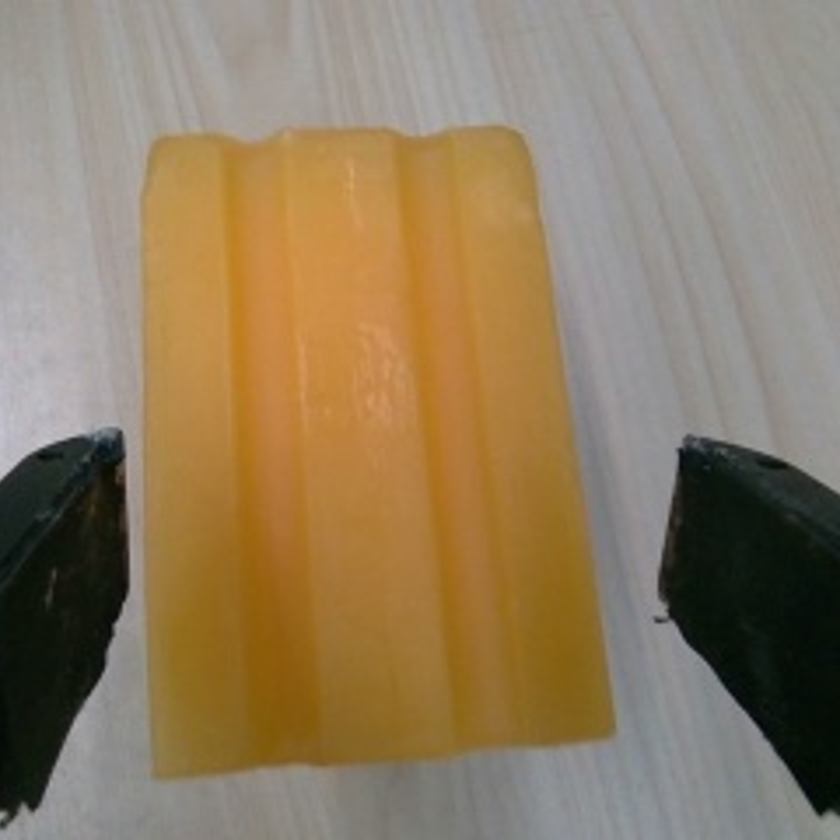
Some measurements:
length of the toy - 10.6 centimetres
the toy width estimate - 7.0 centimetres
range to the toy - 12.3 centimetres
